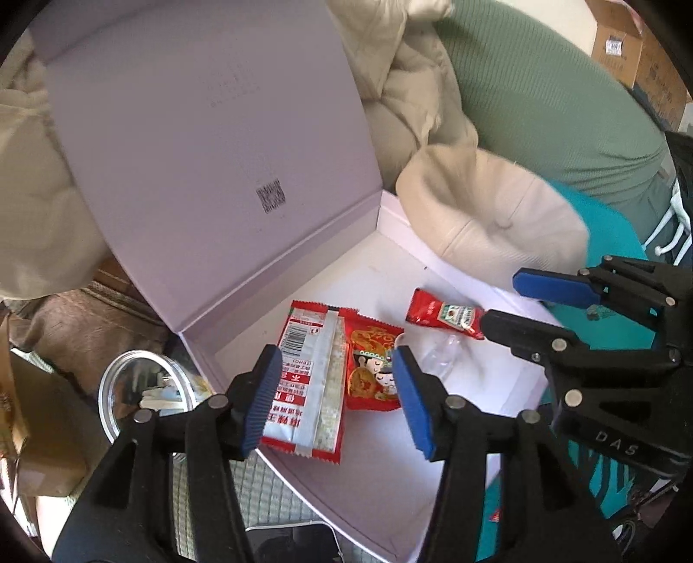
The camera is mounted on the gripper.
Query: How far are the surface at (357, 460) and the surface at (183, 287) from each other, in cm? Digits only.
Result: 17.5
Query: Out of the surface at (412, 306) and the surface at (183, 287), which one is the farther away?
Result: surface at (412, 306)
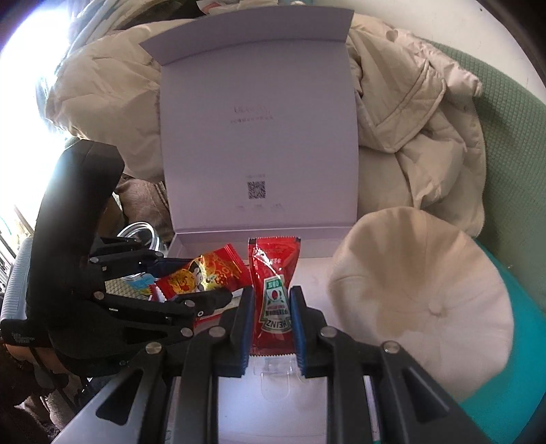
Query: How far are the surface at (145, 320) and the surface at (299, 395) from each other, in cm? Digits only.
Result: 15.5
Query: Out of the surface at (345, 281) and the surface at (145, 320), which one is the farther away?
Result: surface at (345, 281)
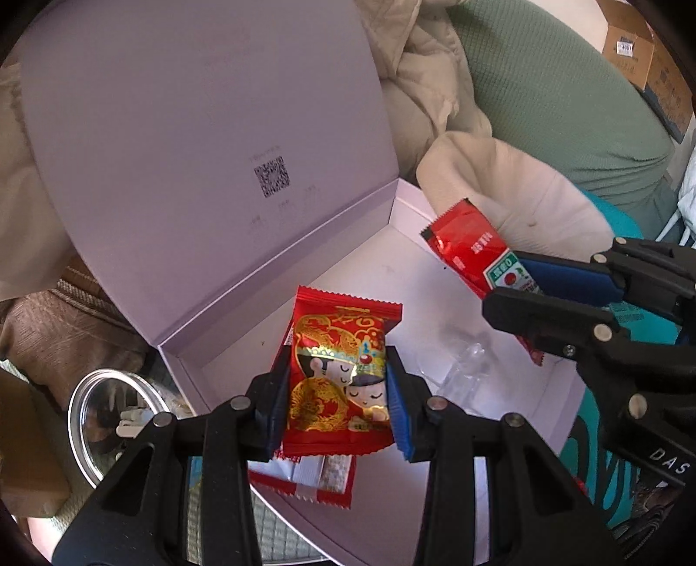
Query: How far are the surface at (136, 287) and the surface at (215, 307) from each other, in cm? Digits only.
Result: 5.0
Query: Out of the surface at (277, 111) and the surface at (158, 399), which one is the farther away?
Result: surface at (277, 111)
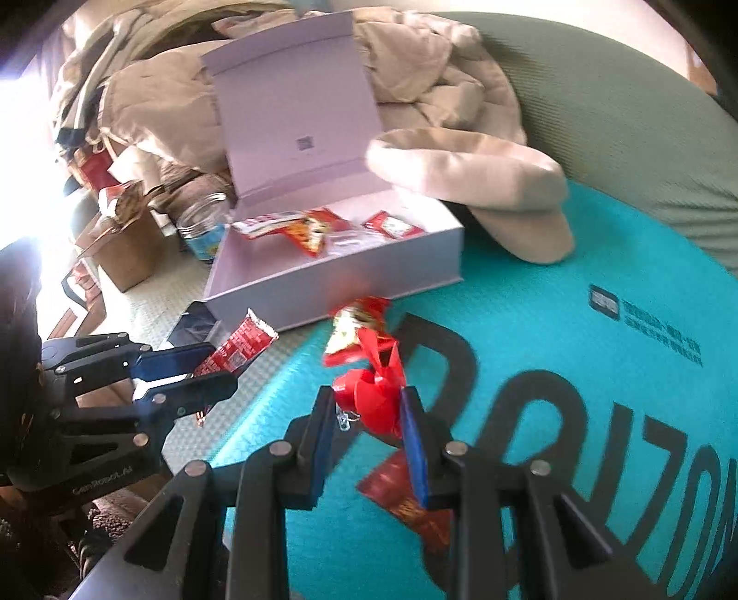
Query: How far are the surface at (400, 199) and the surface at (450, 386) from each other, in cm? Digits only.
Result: 26.9
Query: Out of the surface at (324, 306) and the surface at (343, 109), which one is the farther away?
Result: surface at (343, 109)
